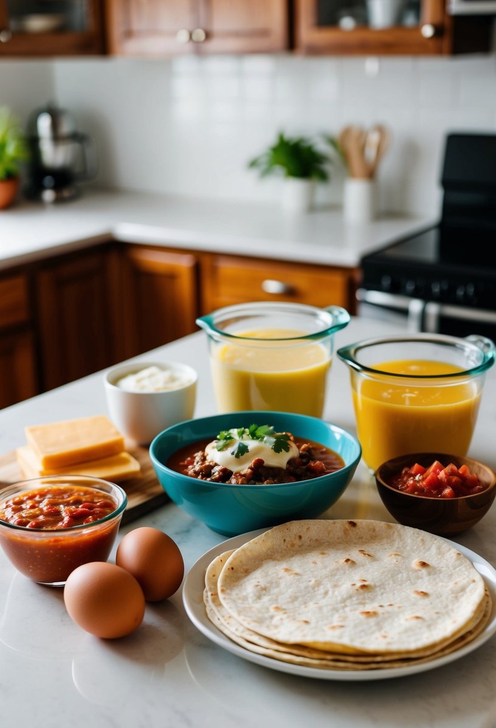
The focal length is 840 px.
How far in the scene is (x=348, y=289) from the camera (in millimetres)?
2690

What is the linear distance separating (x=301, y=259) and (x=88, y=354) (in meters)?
0.97

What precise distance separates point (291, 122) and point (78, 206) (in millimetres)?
959

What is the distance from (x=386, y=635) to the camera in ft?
2.67

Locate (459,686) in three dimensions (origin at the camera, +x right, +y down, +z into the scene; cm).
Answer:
(21, 31, 81)

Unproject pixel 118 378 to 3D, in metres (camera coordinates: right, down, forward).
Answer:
(-0.21, 0.02, 1.39)

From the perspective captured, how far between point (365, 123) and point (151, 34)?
870mm

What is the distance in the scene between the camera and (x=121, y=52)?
322cm

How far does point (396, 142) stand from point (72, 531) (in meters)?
2.56

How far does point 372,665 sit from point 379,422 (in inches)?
18.9

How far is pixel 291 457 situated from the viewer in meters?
1.07

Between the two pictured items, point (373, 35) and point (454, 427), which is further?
point (373, 35)

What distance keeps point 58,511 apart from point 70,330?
7.05ft

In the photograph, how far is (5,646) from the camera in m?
0.88

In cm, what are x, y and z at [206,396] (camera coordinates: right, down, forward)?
(-8, 6, 155)

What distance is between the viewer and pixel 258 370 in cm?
133

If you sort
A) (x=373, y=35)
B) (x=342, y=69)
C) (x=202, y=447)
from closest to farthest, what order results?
(x=202, y=447) → (x=373, y=35) → (x=342, y=69)

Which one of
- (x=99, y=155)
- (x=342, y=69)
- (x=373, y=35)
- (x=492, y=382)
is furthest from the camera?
(x=99, y=155)

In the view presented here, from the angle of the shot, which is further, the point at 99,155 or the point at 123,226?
the point at 99,155

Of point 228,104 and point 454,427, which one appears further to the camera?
point 228,104

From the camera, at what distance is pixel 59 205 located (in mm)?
3574

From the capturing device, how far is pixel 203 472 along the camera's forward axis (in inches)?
42.0

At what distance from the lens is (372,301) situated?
2616 mm
